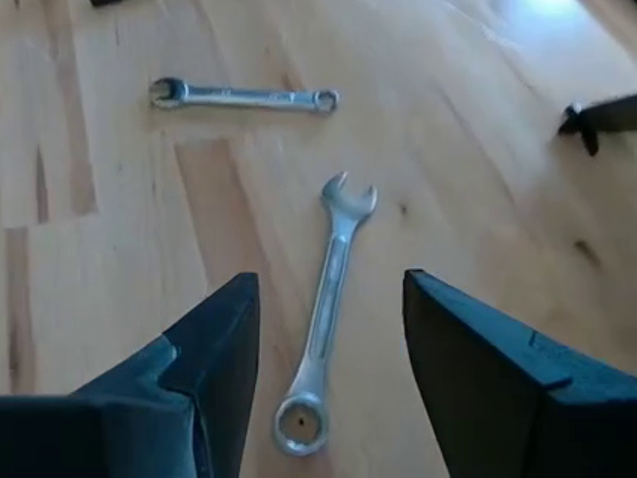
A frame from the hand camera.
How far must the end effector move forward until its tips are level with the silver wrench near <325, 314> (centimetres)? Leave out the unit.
9.7
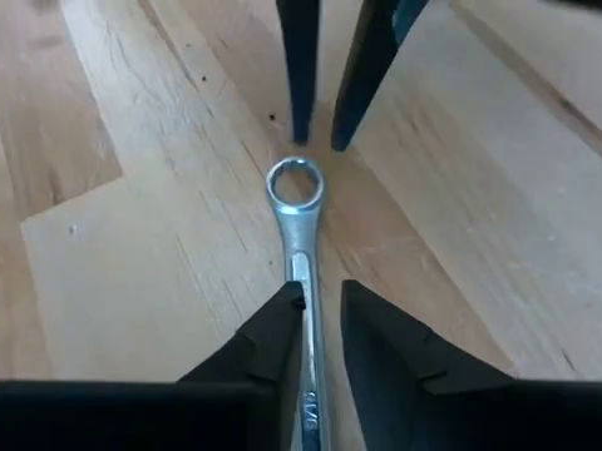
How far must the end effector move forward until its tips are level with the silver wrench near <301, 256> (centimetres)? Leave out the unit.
3.1
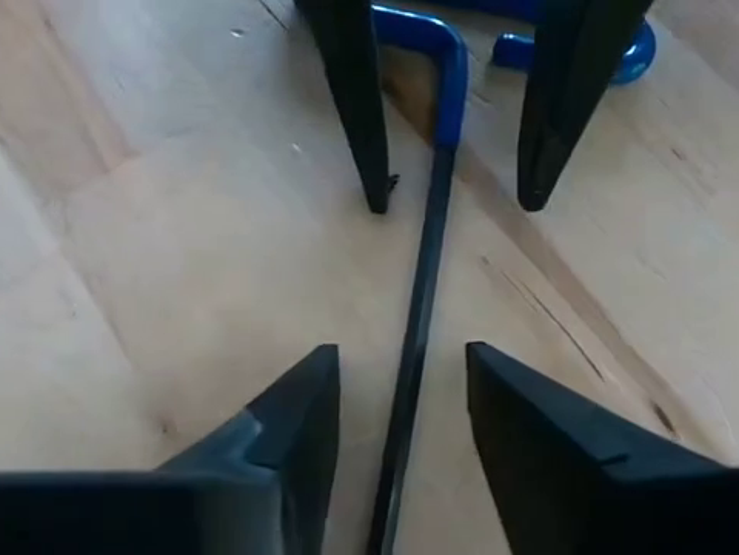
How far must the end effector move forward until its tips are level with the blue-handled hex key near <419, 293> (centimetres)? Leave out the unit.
1.3
